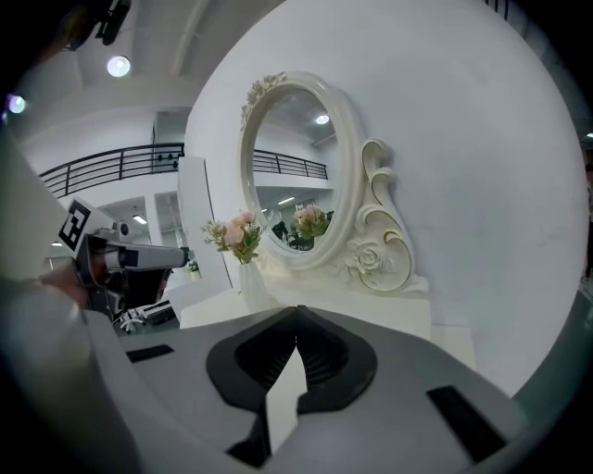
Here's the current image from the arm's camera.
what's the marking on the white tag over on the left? It's a black and white square fiducial-style pattern.
how far between point <224, 173> and the flowers near <238, 236>
[centimetres] Roughly 69.9 cm in a straight line.
From where this photo was taken, how far away is the carved scroll near <376, 232> (centimetres)? About 26.1 cm from the camera.
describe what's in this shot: A wide fisheye view over a gripper with dark fingers shows a cream vanity with an ornate mirror and a vase of flowers, with another robotic-looking device on the left and a railed balcony behind.
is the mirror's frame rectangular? No, the mirror has an oval frame.
